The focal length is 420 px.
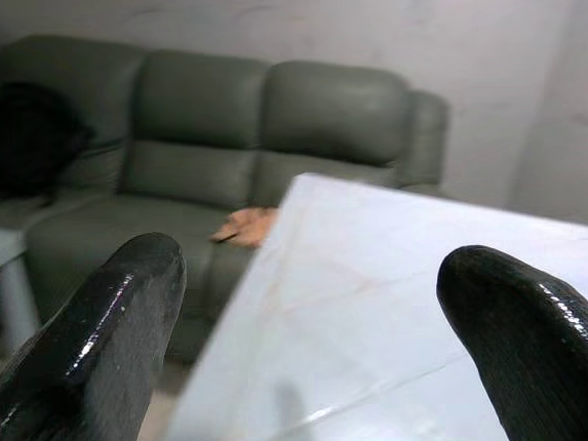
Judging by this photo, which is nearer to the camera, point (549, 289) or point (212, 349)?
point (549, 289)

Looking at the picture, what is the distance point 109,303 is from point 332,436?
0.711ft

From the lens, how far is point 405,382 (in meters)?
0.297

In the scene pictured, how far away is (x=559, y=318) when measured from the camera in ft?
0.221

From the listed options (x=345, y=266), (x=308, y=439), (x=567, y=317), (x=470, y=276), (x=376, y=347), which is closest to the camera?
(x=567, y=317)

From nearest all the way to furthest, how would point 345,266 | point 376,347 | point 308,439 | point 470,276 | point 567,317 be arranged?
point 567,317
point 470,276
point 308,439
point 376,347
point 345,266

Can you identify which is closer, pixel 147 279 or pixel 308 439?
pixel 147 279

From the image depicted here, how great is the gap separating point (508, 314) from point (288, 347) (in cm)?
25.1

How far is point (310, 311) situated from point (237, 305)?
6.2 cm

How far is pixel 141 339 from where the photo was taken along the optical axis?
0.241ft

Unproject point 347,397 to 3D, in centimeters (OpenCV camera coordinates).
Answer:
(3.5, 11.6, 27.5)

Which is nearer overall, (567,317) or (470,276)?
(567,317)

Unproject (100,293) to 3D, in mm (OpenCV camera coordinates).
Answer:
(-32, 12, 69)

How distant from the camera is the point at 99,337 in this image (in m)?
0.061

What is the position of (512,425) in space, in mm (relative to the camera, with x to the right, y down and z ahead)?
(39, 37, 76)

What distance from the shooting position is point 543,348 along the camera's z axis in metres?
0.068

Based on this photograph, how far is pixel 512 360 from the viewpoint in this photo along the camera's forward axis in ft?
0.248

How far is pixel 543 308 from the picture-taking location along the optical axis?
70 mm

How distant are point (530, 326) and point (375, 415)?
0.218 m

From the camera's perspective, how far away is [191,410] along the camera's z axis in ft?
0.801

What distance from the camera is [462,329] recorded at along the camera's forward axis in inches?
3.69

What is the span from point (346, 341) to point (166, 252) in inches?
10.43
